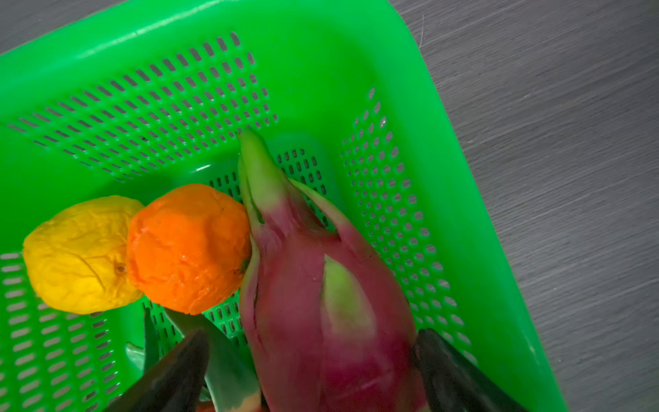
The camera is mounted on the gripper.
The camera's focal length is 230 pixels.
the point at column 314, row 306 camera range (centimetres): 9
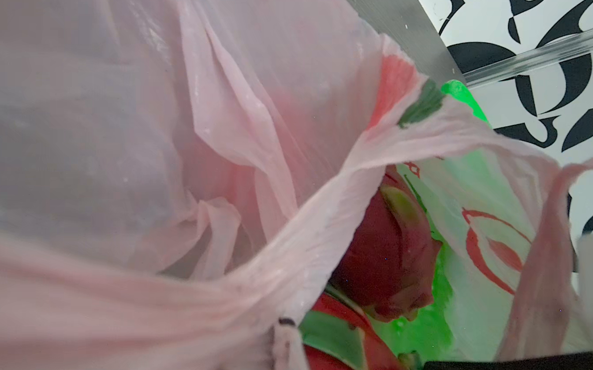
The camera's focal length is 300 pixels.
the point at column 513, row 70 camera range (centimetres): 81
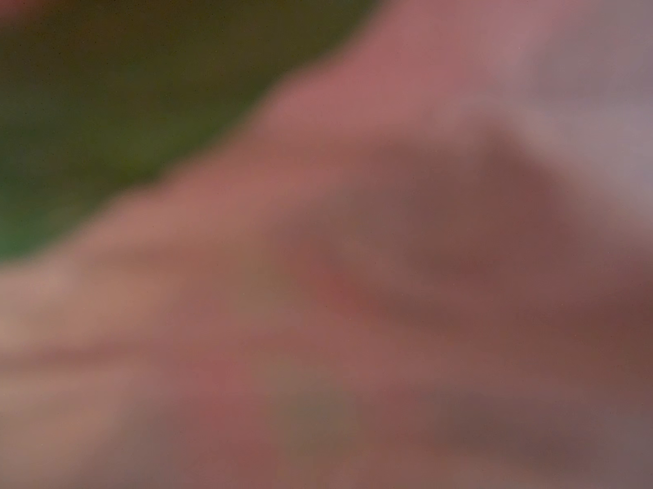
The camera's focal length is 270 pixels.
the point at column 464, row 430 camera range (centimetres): 8
